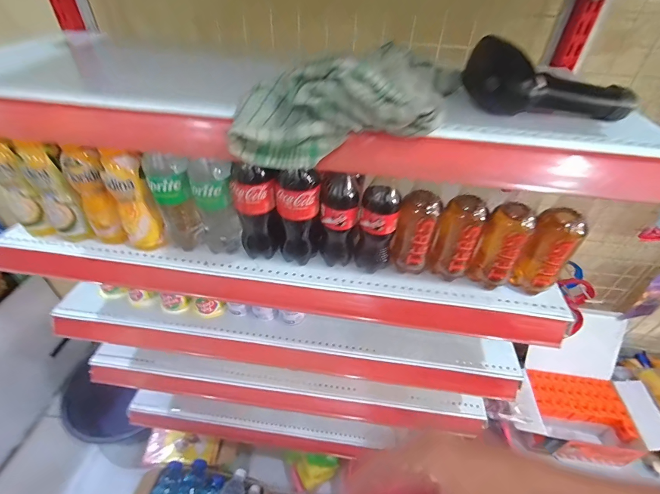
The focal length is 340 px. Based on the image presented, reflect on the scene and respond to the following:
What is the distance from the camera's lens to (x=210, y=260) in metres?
0.526

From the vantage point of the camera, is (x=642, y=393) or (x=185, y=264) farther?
(x=642, y=393)

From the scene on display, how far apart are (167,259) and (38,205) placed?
0.211m

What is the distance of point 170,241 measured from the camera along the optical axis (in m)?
0.531

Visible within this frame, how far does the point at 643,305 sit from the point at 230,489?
4.027 ft

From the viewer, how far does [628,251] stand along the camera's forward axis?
0.915m

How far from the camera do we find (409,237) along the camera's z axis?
1.571 ft

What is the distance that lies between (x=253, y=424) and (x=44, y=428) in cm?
97.4

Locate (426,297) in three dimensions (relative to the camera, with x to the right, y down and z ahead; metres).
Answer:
(0.140, 0.073, 0.493)

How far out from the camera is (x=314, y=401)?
75.9 centimetres

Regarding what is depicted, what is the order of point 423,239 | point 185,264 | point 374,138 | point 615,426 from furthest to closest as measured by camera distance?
point 615,426, point 185,264, point 423,239, point 374,138

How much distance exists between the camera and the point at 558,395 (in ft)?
3.143

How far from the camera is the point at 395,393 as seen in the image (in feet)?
2.450

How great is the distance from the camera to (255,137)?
0.312 m

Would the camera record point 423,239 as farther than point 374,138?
Yes

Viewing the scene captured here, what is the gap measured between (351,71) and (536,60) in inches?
19.55

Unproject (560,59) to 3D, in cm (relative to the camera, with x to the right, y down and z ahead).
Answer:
(39.3, -32.0, 57.8)

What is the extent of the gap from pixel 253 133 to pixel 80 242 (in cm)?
41.8

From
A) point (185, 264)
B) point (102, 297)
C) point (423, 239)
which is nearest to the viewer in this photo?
point (423, 239)

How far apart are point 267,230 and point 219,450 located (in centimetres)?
91.8

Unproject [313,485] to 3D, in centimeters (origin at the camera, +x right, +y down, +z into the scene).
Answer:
(-5.0, 73.4, 104.2)

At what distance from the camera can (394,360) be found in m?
0.617

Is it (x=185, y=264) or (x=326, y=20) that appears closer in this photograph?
(x=185, y=264)
